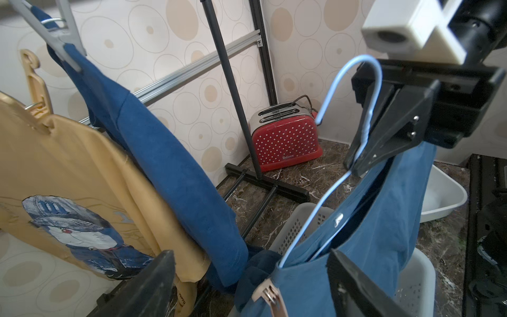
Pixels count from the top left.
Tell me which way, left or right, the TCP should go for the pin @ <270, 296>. Right, that's it.
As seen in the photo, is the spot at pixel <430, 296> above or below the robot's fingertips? The spot at pixel <430, 296> appears below the robot's fingertips in the photo.
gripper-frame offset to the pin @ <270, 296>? Go 19 mm right, 101 mm down and 34 mm forward.
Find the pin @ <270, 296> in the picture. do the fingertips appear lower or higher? The fingertips are higher in the picture.
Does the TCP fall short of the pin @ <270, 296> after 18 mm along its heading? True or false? True.
